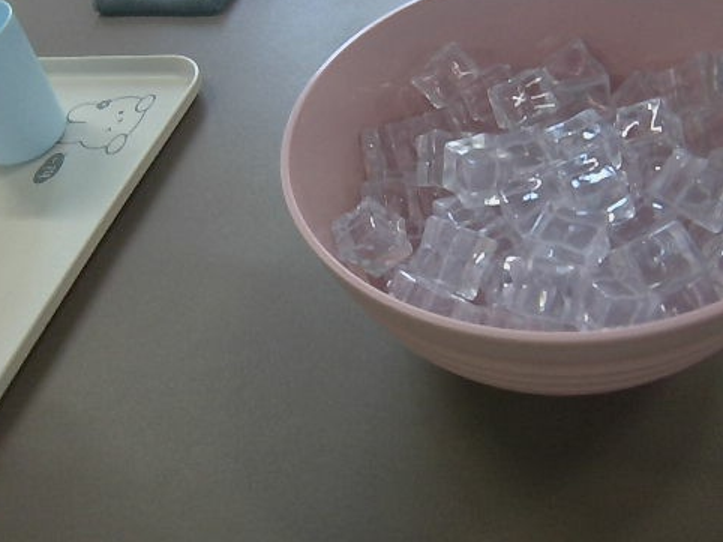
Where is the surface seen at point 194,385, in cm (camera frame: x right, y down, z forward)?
(-7.5, 5.1, 32.0)

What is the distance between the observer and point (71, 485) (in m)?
0.301

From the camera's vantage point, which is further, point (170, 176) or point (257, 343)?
point (170, 176)

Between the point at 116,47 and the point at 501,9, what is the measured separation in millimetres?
348

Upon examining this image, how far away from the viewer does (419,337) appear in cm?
21.4

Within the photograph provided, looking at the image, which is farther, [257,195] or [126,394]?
[257,195]

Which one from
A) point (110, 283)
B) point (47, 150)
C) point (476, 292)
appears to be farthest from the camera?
point (47, 150)

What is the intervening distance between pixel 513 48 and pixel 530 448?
0.174 m

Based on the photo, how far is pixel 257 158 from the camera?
1.357ft

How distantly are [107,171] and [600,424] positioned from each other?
0.320 metres

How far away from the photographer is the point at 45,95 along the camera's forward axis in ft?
1.462

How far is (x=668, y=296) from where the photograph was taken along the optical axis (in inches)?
8.77

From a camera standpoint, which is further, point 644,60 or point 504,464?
point 644,60

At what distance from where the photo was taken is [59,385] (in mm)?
336

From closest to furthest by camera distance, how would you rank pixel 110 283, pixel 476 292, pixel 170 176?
pixel 476 292, pixel 110 283, pixel 170 176

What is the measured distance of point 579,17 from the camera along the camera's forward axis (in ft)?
0.984

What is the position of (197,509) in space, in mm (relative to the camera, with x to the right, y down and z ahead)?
(-64, 94, 281)

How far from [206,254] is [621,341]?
0.245 metres

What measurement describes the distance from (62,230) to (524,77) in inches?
10.63

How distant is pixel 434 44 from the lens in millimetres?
308

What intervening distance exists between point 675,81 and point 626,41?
3.1 cm

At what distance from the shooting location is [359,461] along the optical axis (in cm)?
27.8

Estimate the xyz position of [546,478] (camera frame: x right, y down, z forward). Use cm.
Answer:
(6.8, 7.6, 25.6)
